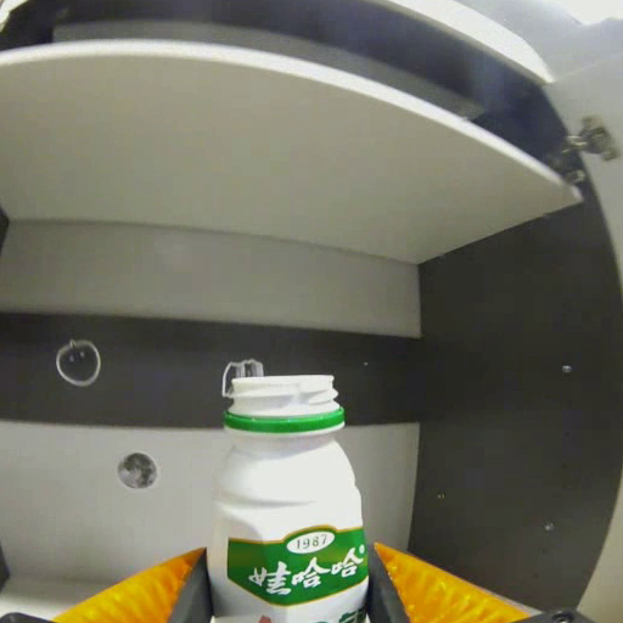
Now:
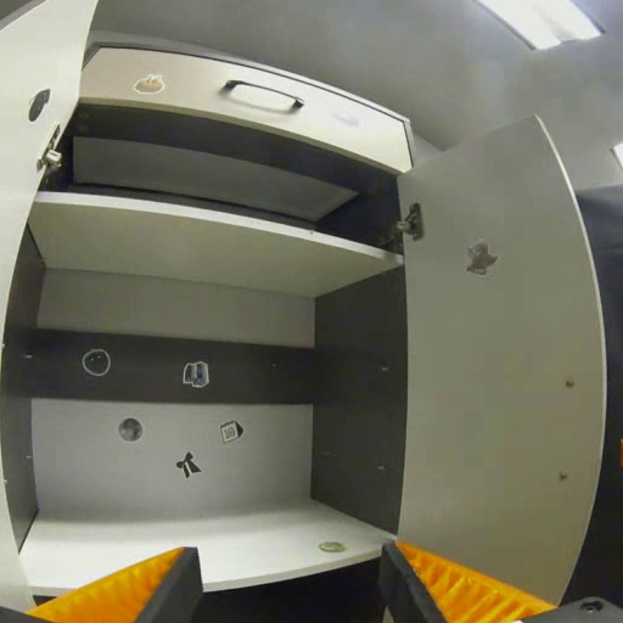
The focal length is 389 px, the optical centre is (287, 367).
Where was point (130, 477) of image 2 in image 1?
[140, 544]
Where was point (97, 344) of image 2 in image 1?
[81, 335]
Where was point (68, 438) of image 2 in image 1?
[41, 483]
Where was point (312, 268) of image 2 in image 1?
[438, 202]
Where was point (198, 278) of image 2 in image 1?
[245, 225]
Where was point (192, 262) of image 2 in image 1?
[236, 187]
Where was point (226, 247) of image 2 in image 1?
[302, 147]
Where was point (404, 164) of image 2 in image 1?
[541, 74]
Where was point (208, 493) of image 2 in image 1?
hidden
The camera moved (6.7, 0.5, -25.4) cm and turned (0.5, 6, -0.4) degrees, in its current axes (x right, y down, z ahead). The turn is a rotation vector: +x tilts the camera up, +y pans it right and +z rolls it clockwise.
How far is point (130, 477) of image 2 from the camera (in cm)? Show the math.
Same point in image 1: (140, 544)
Lens distortion: too large to triangulate
Depth by eye ~ 58.3 cm
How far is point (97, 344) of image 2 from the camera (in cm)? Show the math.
Same point in image 1: (81, 335)
Lens distortion: too large to triangulate
Depth by eye ~ 57.2 cm
